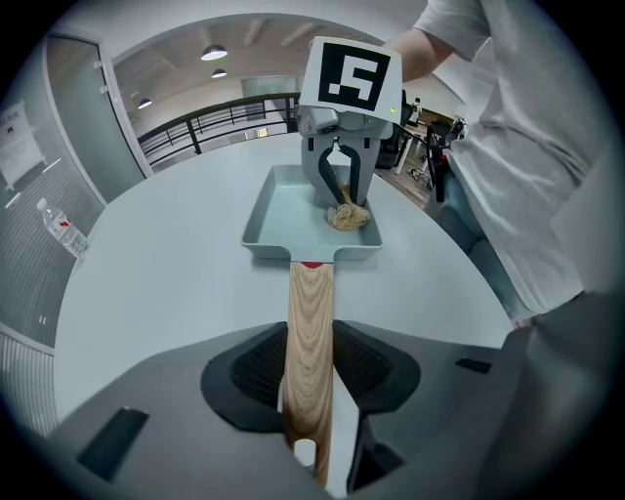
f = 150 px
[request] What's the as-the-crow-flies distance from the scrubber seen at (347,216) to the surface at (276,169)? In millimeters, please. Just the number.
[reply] 165
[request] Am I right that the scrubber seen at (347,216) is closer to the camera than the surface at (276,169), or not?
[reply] yes
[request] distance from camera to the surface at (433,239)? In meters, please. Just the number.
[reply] 0.198
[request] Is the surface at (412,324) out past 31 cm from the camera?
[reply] no
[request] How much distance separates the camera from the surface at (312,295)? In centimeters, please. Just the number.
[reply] 11.4
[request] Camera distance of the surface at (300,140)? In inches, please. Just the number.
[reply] 17.4
